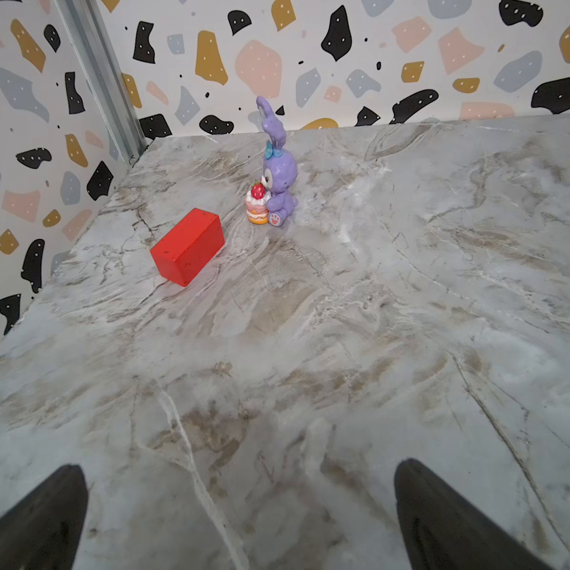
<question>How far from the camera would you say the red block is? (in millimetres) Tell me briefly.</question>
<answer>Somewhere near 248 mm.</answer>
<question>Find the true width of the red block. (in millimetres) Tell me briefly.</question>
<answer>Best guess: 37 mm.</answer>
<question>How long is the red block in reality? (in millimetres) Tell me briefly.</question>
<answer>64 mm.</answer>
